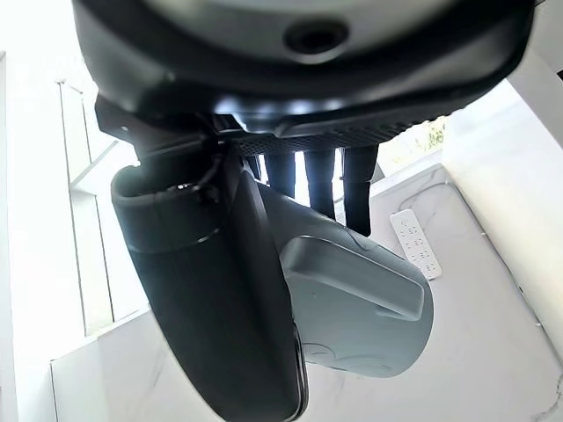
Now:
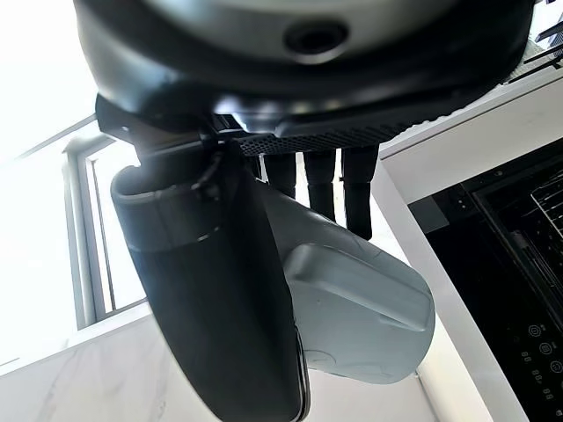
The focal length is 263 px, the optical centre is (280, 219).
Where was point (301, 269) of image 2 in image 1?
moved
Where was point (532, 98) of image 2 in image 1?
out of view
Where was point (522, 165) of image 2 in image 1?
out of view
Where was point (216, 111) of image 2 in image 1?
on the gripper
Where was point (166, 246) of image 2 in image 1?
on the gripper
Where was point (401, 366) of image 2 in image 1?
moved
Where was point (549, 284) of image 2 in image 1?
out of view
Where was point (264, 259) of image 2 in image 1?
on the gripper
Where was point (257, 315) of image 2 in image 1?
on the gripper
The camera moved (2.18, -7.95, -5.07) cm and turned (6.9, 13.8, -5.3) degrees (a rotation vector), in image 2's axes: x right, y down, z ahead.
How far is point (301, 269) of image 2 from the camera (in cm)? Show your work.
In image 1: it moved, so can't triangulate
Depth ≈ 8.5 cm
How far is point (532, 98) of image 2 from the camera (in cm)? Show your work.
In image 1: out of view, so can't triangulate
Depth ≈ 41.6 cm
